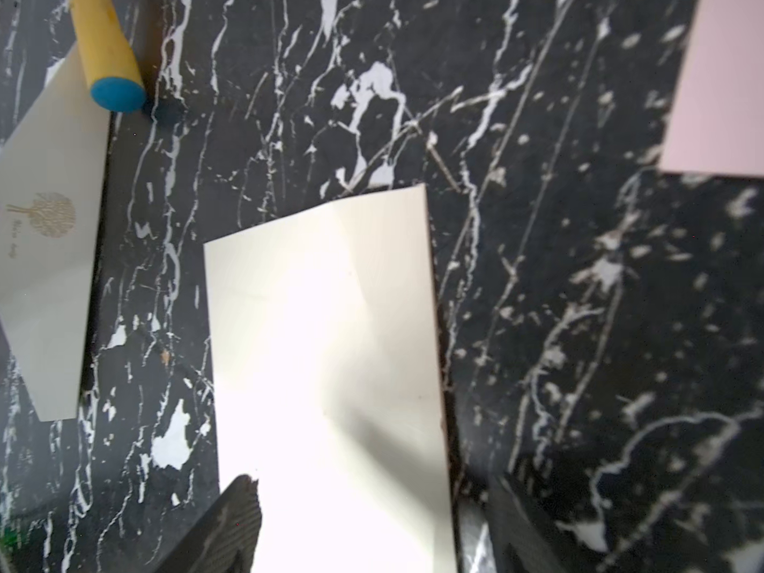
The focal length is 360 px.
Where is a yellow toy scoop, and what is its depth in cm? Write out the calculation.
Pixel: (109, 68)
Endpoints: (77, 42), (120, 28)
Apparent size = √((120 - 77)² + (42 - 28)²) = 45 px
Physical size ≈ 2.2 cm
Depth = focal length × physical size / apparent size = 360 × 2.2 / 45 = 17.6 cm
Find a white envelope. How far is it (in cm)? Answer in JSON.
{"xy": [320, 283], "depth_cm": 13.1}
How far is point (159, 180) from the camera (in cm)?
19.0
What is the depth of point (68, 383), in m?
0.224
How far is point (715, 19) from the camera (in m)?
0.076
